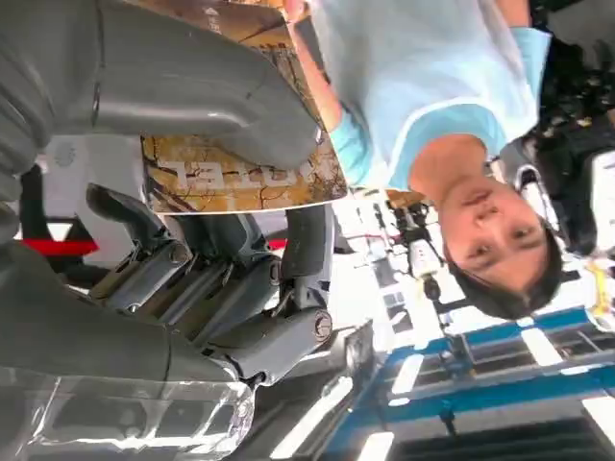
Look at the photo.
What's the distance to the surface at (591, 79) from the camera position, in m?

1.74

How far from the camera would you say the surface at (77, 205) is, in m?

1.37

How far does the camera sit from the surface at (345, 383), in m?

4.81

